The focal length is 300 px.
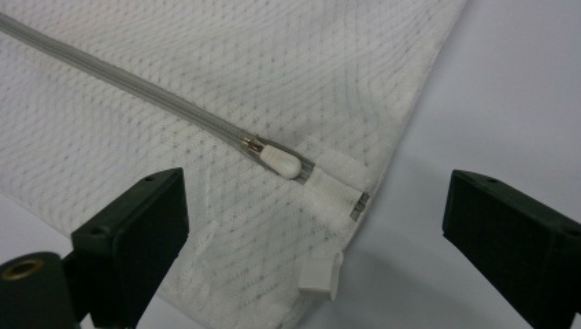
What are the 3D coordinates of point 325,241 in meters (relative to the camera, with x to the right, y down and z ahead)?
(0.016, 0.035, 0.133)

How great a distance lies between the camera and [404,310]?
129 millimetres

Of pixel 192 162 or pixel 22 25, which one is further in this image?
pixel 22 25

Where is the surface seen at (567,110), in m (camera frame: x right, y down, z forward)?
(0.134, -0.026, 0.142)

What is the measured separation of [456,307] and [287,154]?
100 millimetres

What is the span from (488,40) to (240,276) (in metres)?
0.173

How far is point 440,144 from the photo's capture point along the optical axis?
0.144 m

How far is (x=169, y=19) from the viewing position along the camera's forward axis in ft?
0.622

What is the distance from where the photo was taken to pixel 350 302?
0.132 metres

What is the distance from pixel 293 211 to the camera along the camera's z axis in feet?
0.445

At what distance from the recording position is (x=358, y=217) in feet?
0.454

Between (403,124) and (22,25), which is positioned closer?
(403,124)

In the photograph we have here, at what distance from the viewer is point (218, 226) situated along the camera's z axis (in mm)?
140

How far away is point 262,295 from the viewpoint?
133mm

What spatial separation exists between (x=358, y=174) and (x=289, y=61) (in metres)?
0.076

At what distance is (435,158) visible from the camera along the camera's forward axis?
142mm

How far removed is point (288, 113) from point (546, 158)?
12.4cm

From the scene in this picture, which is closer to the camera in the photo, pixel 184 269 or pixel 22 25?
pixel 184 269

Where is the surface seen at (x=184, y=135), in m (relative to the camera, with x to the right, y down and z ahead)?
(-0.057, -0.016, 0.160)

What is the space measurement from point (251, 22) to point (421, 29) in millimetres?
97

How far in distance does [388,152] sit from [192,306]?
4.66 inches
